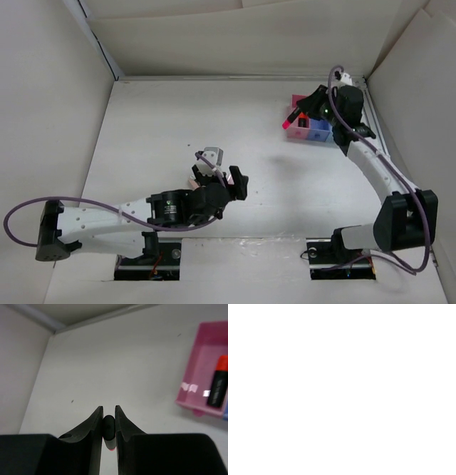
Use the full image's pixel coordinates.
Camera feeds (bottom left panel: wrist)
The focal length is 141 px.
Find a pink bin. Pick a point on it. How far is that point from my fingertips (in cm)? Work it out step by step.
Where the fingertips would meet: at (109, 408), depth ≈ 14.9 cm
Pink bin: at (201, 357), depth ≈ 30.8 cm
Forward = object depth - fingertip depth = 30.8 - 14.9 = 15.9 cm
Right of the fingertips ≈ 19.7 cm
Down from the fingertips ≈ -9.2 cm
Distance = √(forward² + right² + down²) = √(15.9² + 19.7² + (-9.2)²) = 26.9 cm
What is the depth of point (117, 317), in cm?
51.6
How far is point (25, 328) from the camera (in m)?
0.729
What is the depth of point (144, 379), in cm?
38.6
